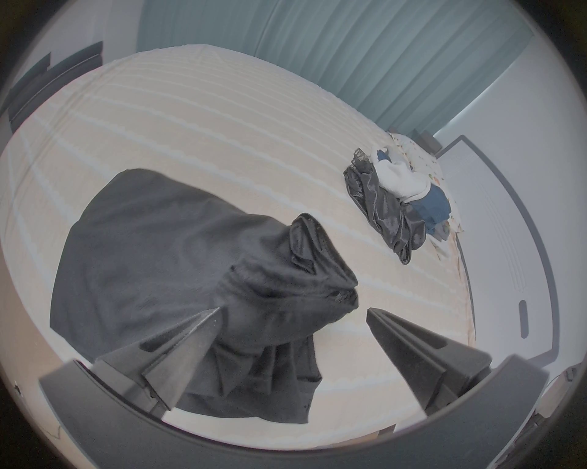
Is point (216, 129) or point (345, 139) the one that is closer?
point (216, 129)

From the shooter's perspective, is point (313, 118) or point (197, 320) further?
point (313, 118)

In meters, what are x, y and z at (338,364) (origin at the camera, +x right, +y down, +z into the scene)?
(0.057, 0.161, 0.159)

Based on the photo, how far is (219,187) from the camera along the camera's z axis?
0.19 metres

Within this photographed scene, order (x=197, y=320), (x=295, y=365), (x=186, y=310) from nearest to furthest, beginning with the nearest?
(x=197, y=320)
(x=186, y=310)
(x=295, y=365)

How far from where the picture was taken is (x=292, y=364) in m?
0.13

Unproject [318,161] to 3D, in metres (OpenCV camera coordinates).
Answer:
(0.054, -0.154, 0.317)

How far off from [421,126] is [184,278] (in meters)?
1.90

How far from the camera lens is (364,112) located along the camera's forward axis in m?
1.10

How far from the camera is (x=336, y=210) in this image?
0.891 ft

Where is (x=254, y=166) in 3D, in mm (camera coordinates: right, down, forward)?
(-60, -108, 235)

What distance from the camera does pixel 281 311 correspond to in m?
0.12

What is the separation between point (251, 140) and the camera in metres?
0.26

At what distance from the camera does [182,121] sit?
0.21m

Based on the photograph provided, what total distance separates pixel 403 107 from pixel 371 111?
30.4 cm

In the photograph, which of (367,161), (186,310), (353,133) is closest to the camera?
(186,310)

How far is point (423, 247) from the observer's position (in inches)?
15.42

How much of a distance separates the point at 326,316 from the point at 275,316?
4.6 cm

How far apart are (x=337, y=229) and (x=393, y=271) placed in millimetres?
151

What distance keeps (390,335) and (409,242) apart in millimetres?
301

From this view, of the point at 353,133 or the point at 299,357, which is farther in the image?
the point at 353,133

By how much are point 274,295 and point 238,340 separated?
0.05 metres

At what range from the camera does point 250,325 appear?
0.351 ft
